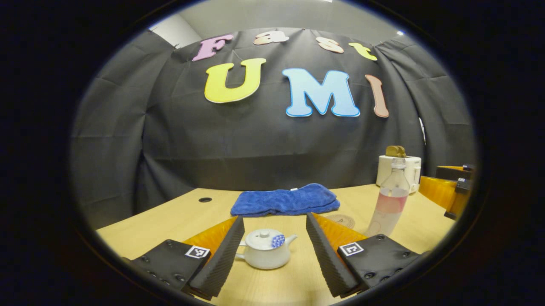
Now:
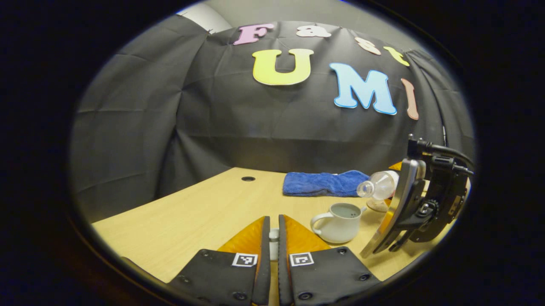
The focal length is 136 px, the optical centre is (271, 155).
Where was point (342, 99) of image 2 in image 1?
[295, 108]
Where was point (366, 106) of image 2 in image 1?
[323, 112]
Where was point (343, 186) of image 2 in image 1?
[296, 203]
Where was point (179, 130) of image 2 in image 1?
[145, 153]
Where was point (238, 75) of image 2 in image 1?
[192, 95]
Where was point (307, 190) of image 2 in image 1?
[253, 211]
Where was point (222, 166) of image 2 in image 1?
[186, 187]
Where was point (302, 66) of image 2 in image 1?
[252, 77]
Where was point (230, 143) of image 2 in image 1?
[188, 164]
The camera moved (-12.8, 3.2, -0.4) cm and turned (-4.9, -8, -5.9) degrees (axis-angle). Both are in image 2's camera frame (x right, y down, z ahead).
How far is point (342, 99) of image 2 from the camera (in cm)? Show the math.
In image 1: (295, 108)
Lens distortion: too large to triangulate
Depth by eye: about 55.7 cm
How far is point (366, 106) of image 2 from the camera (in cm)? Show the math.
In image 1: (323, 112)
Lens distortion: too large to triangulate
Depth by eye: about 52.9 cm
